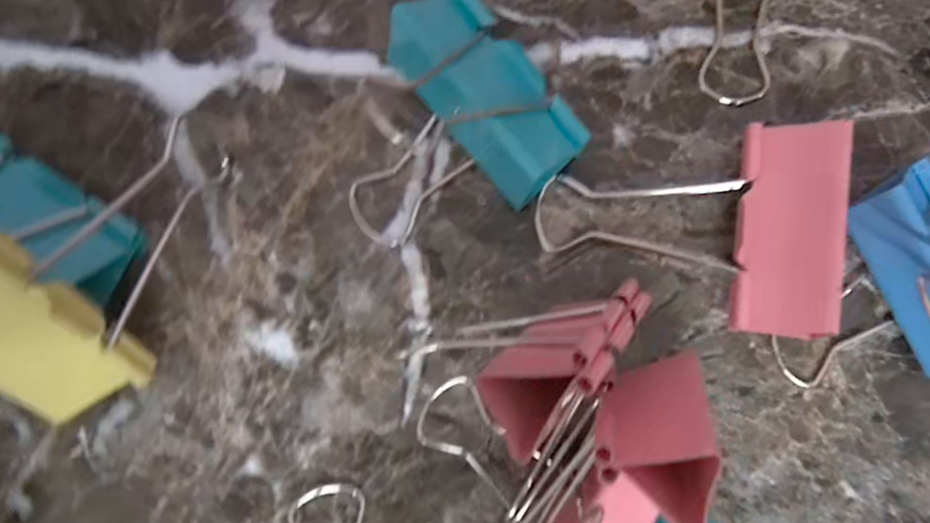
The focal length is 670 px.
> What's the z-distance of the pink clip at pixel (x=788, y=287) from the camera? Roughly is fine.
17 centimetres
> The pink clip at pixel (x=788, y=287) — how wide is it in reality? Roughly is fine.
3 centimetres
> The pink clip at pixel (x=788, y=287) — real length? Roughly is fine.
5 centimetres
